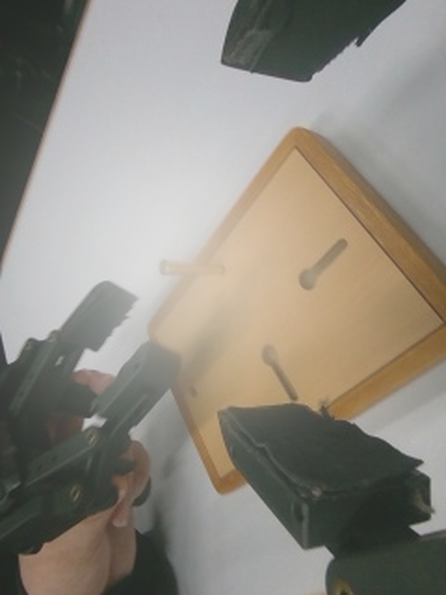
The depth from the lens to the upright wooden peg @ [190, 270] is 8.3 inches.
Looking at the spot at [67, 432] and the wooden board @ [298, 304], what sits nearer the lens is the wooden board @ [298, 304].
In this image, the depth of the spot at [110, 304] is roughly 8.6 inches.
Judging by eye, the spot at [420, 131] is 6.6 inches from the camera.
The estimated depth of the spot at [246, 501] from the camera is 9.9 inches.
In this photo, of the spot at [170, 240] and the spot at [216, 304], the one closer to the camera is the spot at [216, 304].
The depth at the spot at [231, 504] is 10.2 inches.
